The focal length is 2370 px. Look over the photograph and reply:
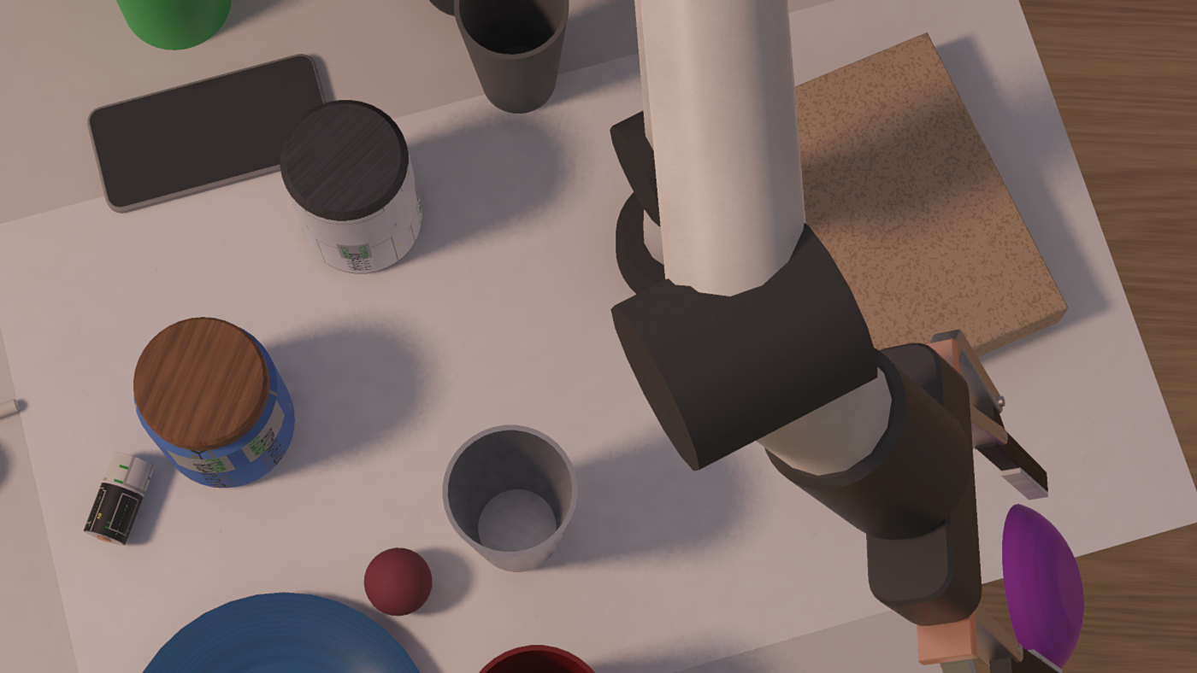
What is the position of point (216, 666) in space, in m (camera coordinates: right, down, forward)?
(-0.222, 0.193, 1.380)

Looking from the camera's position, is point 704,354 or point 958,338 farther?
point 958,338

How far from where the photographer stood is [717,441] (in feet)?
2.456

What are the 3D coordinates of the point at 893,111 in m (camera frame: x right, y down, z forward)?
(0.180, -0.138, 1.447)

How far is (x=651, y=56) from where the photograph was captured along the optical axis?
2.458 ft

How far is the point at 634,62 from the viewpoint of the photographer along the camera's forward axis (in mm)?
1491

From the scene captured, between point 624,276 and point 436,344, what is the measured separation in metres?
0.122

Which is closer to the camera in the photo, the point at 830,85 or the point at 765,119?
the point at 765,119

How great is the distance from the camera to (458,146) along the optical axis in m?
1.477

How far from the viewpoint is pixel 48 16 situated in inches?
59.15

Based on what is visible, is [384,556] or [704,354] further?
[384,556]

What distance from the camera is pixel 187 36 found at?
1.479 m

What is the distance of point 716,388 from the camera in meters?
0.740

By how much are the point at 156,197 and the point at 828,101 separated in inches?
16.43

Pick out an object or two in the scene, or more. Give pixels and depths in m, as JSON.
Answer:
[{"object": "jar", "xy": [213, 402], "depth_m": 1.326}, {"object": "ball", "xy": [398, 582], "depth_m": 1.362}]

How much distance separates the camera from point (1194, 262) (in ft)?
7.073

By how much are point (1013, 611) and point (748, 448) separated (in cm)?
44.1

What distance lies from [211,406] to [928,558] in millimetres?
570
